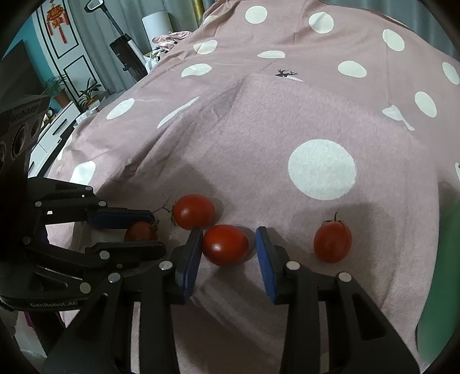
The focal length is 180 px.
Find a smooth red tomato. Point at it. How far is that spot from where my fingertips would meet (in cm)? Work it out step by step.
Where the fingertips would meet: at (232, 236), depth ≈ 12.9 cm
Smooth red tomato: at (226, 246), depth ≈ 10.4 cm
Ahead = object depth - fingertip depth = 10.4 - 12.9 = -2.5 cm
Right of the fingertips ≈ -0.4 cm
Down from the fingertips ≈ -0.1 cm
Distance = √(ahead² + right² + down²) = √((-2.5)² + (-0.4)² + (-0.1)²) = 2.5 cm
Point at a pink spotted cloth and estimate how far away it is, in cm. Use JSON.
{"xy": [286, 112], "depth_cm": 18.4}
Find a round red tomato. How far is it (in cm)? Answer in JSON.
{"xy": [333, 238], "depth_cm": 9.6}
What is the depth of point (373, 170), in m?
0.130
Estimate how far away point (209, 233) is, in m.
0.113
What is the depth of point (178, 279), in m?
0.070
